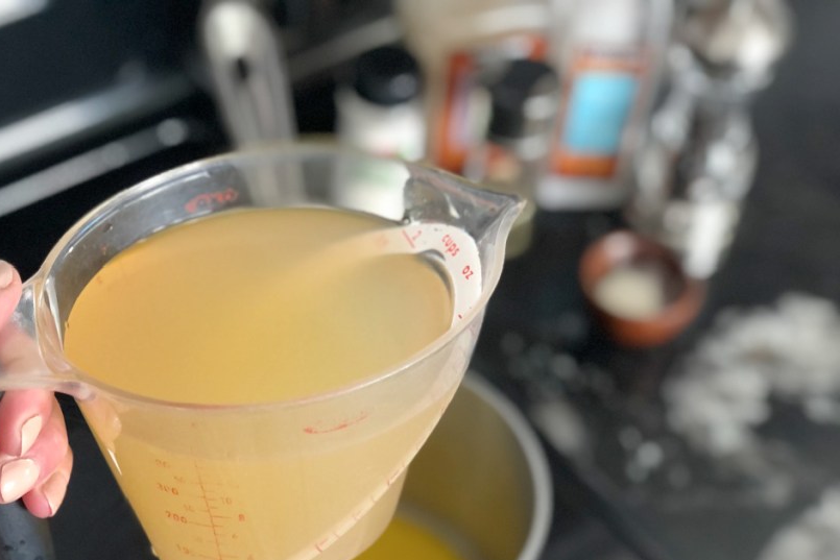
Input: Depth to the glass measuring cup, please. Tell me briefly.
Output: Depth: 54.2 cm.
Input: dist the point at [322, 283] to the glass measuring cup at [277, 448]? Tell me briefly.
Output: Approximately 7.1 cm.
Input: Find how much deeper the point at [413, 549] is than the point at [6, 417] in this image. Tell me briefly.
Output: The point at [413, 549] is farther by 22.5 cm.
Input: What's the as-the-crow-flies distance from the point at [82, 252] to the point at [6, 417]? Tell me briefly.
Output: Around 6.4 cm, point to point.
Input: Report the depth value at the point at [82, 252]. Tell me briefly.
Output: I'd estimate 57.8 cm.
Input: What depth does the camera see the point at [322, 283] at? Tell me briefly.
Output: I'd estimate 58.1 cm.
